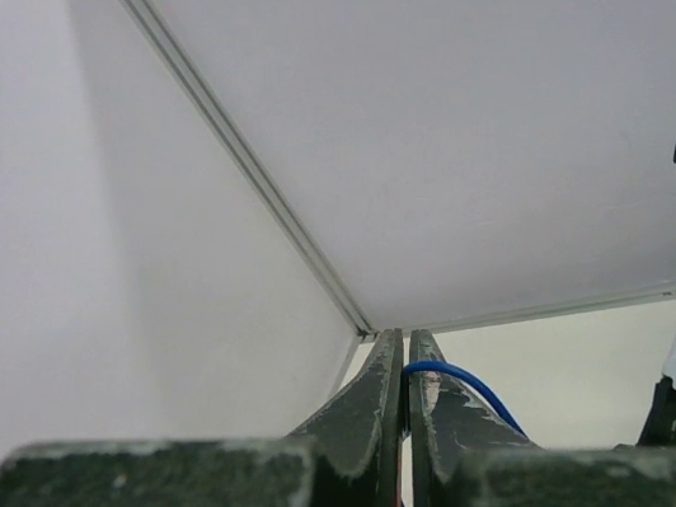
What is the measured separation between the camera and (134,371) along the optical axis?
2.565 ft

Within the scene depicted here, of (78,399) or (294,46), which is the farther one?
(294,46)

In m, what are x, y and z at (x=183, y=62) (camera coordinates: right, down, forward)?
(-0.248, -0.311, 0.948)

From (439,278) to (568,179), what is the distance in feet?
1.060

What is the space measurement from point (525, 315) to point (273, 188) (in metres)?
0.525

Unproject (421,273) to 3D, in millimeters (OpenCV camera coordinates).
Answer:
(163, 40, 1056)

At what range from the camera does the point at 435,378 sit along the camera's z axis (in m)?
0.102

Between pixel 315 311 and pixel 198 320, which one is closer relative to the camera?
pixel 198 320

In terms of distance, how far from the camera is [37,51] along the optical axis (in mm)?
775

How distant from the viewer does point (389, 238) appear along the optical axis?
1031mm

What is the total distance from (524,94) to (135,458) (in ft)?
2.710

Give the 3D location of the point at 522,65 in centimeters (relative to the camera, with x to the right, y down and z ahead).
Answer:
(25.9, -26.4, 74.9)

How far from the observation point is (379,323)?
1.191m

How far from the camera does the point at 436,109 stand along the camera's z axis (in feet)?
2.755

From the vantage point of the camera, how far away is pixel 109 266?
787 mm

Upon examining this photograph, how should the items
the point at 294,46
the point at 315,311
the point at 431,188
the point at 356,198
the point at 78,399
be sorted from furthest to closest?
the point at 315,311 > the point at 356,198 > the point at 431,188 > the point at 294,46 > the point at 78,399

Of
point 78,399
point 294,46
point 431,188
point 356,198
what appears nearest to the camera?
point 78,399

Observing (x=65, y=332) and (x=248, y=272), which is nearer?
(x=65, y=332)

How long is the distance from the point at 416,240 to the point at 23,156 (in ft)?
1.986

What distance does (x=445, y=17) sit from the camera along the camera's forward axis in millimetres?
752

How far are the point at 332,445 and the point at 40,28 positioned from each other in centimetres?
87.3

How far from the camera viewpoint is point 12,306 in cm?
68.1

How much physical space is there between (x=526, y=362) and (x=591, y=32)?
496mm
